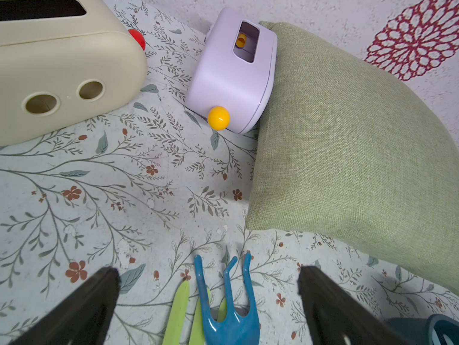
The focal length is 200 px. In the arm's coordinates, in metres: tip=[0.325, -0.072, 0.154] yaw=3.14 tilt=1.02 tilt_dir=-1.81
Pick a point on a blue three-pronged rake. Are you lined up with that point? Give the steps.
Blue three-pronged rake: at (238, 329)
Going straight down, the gripper lands at: (164, 281)
Gap right in the picture ≈ 0.079 m
Gap up in the picture ≈ -0.041 m
Picture right, in the arm's axes = (cos(yaw), sin(yaw)) = (cos(3.14), sin(3.14)) = (-1.000, 0.002)
Picture up, in the arm's axes = (-sin(yaw), cos(yaw)) = (-0.002, -1.000)
Move = gap right × picture right + gap up × picture up = 0.079 × (-1.000, 0.002) + (-0.041) × (-0.002, -1.000) = (-0.079, 0.041) m
New position = tip + move = (0.325, -0.072) + (-0.079, 0.041) = (0.246, -0.031) m
Length of the move = √((-0.079)² + 0.041²) = 0.089 m
Lined up (within 0.02 m)? 0.089 ≥ 0.02, so no
